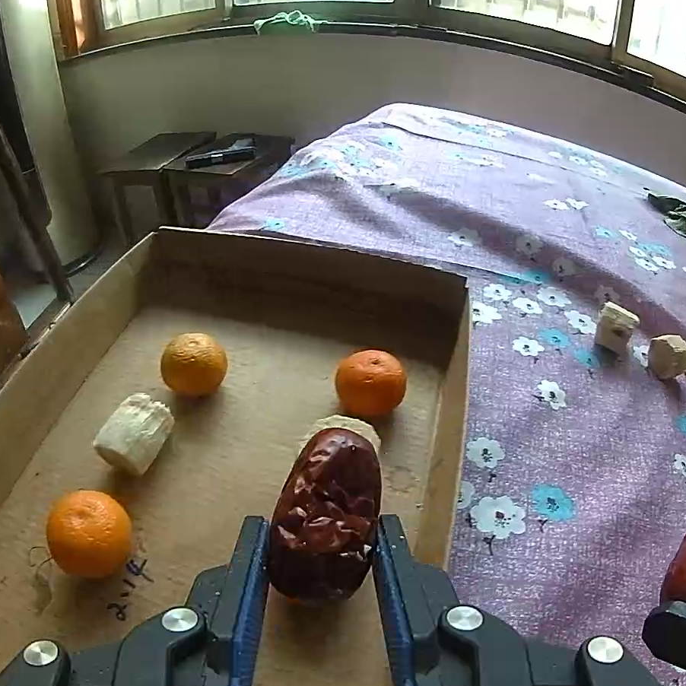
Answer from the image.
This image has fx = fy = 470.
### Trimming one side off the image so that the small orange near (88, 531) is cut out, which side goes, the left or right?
left

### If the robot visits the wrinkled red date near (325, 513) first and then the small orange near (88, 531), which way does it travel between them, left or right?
left

